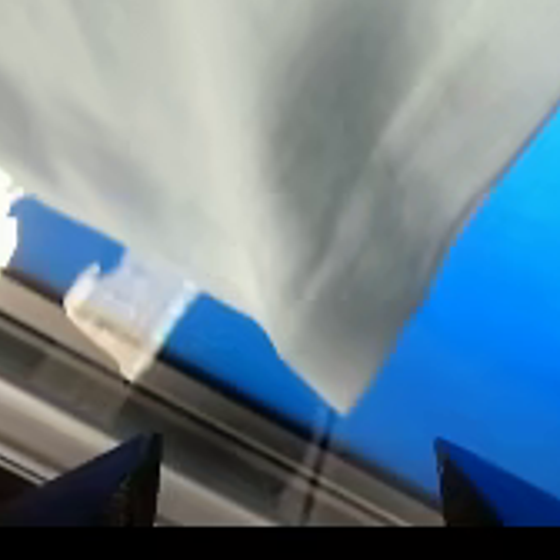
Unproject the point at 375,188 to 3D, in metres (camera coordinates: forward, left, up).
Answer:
(0.159, -0.020, 0.019)

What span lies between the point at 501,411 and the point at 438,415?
1.6 cm

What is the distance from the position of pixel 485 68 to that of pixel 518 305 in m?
0.058

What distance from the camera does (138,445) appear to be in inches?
6.06

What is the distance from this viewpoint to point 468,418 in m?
0.201

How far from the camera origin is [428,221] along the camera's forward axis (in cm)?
16.3

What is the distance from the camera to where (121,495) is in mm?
136

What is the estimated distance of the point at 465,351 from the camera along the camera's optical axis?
0.610 feet

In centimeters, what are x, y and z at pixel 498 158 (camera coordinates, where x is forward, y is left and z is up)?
(15.0, -4.2, 2.3)

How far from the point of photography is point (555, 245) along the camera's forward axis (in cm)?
16.1

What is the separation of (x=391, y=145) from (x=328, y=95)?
17 mm

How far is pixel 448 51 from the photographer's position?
0.138 m

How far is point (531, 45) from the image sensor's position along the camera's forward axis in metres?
0.134

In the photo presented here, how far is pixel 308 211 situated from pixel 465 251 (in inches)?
1.37

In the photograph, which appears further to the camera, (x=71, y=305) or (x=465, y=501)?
(x=71, y=305)

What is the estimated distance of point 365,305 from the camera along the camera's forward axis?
180mm

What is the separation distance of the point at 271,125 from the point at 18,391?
0.138 meters

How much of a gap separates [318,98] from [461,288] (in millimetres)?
56

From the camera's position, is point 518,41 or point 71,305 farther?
point 71,305

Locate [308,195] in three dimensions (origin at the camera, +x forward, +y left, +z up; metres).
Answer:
(0.161, -0.006, 0.018)
